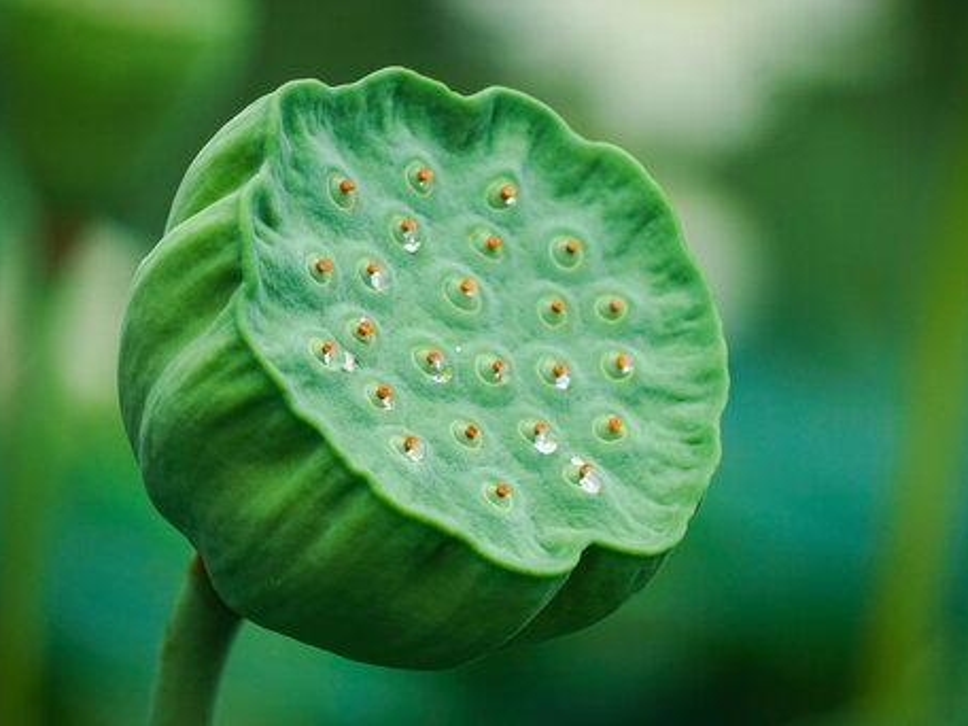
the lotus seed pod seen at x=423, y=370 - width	89 mm
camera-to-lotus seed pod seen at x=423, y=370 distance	375 mm
